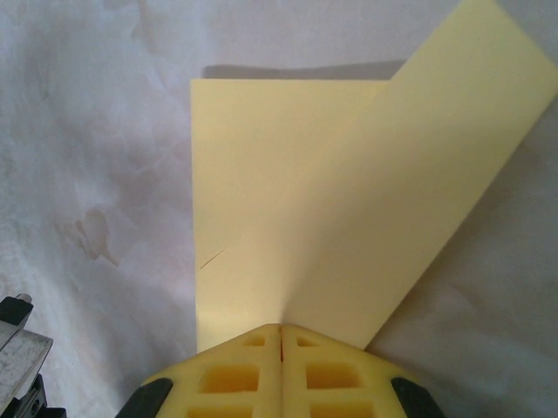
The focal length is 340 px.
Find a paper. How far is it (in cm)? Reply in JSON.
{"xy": [324, 259], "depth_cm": 7.9}
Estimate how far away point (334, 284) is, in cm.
7.9
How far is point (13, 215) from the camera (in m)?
0.264
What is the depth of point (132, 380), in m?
0.172
